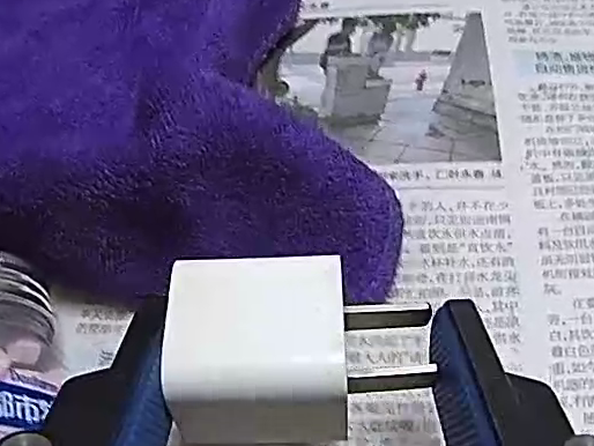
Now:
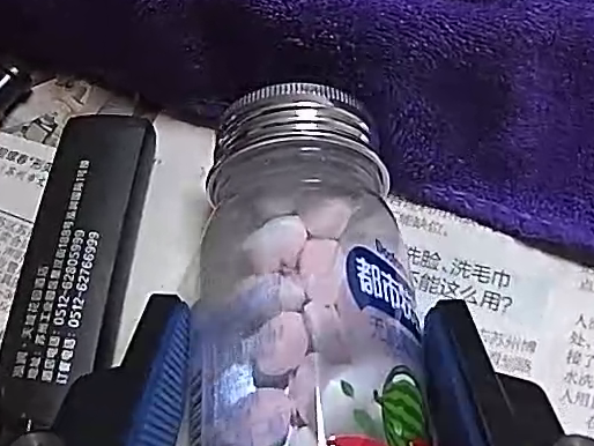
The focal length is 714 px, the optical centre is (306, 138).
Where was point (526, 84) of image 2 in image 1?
[192, 200]
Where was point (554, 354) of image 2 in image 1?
hidden
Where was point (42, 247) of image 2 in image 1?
out of view
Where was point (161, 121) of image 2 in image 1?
out of view
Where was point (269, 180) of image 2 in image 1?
out of view
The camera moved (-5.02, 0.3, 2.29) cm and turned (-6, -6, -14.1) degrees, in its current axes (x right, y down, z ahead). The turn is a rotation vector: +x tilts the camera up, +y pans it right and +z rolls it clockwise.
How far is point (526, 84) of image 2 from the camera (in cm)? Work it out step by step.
Same point in image 1: (192, 200)
Lens distortion: too large to triangulate
Depth ≈ 12.9 cm
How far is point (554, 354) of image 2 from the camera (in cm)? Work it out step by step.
Same point in image 1: hidden, so can't triangulate
Depth ≈ 12.6 cm
